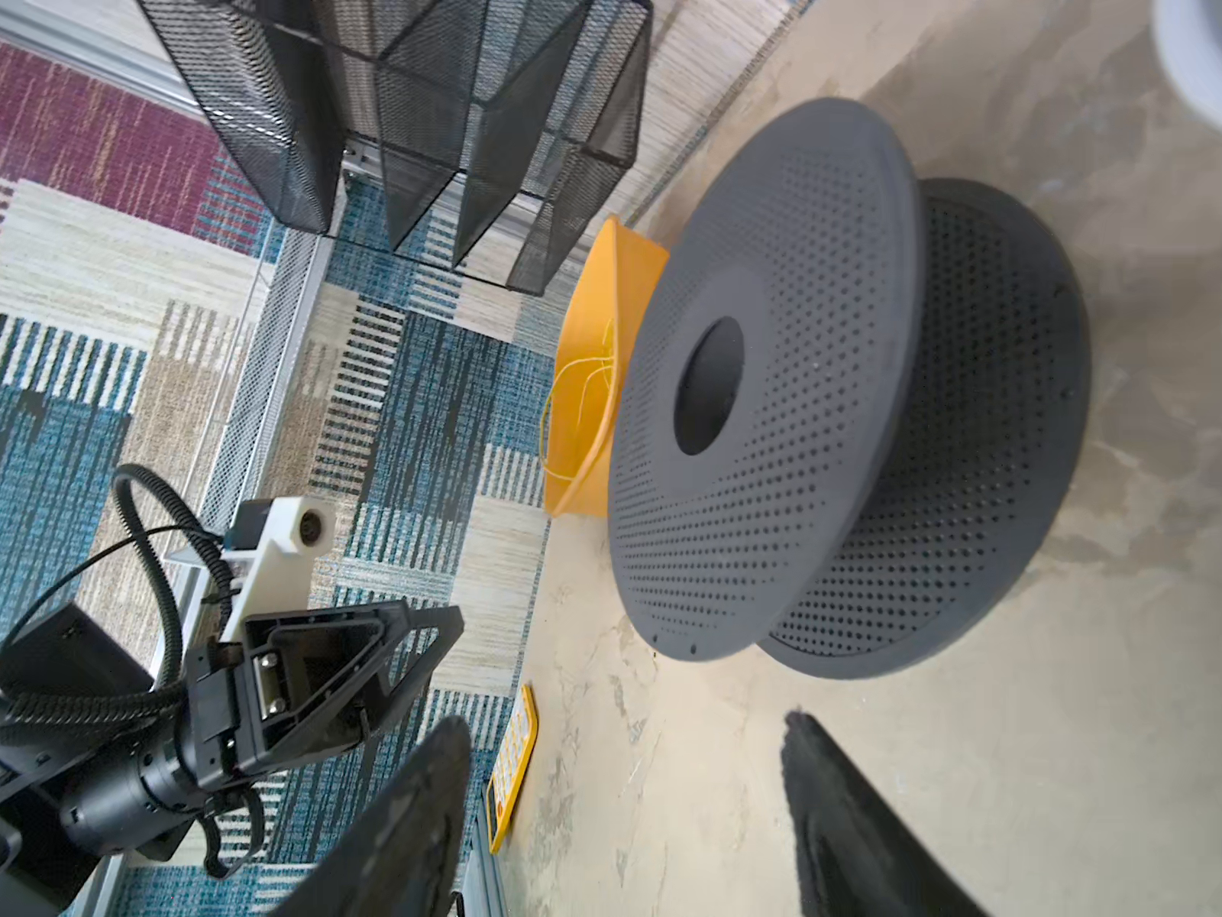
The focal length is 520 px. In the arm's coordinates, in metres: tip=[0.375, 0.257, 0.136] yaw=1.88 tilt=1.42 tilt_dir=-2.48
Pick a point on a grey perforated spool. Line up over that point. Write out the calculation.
Grey perforated spool: at (815, 414)
Spot straight below the gripper: (1040, 795)
Error right in the picture ≈ 0.026 m (measured parallel to the ground, though from here the point appears left of the landing spot)
Error up in the picture ≈ 0.076 m
Picture right, in the arm's axes = (cos(yaw), sin(yaw)) = (cos(1.88), sin(1.88)) = (-0.304, 0.953)
Picture up, in the arm's axes = (-sin(yaw), cos(yaw)) = (-0.953, -0.304)
Move = error right * picture right + error up * picture up = 0.026 * (-0.304, 0.953) + 0.076 * (-0.953, -0.304) = (-0.080, 0.002) m
Target = tip + move = (0.375, 0.257) + (-0.080, 0.002) = (0.295, 0.259) m
Distance to move = sqrt((-0.080)^2 + 0.002^2) = 0.080 m
Lined up to begin with (within 0.02 m)? 0.080 >= 0.02, so no
